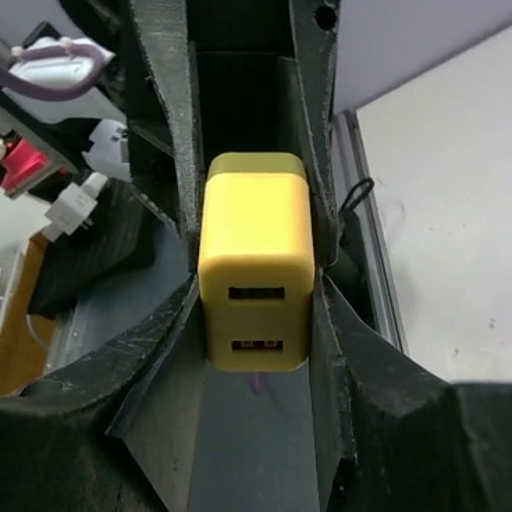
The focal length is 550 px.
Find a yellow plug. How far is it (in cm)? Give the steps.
Pixel: (256, 246)
Endpoints: (199, 262), (313, 262)
Apparent size = 313 - 199 = 114 px
Real size ≈ 2.5 cm
Depth = focal length × real size / apparent size = 550 × 2.5 / 114 = 12.1 cm
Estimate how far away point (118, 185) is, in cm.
103.8
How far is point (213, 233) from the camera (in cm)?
12.5
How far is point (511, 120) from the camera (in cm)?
61.9
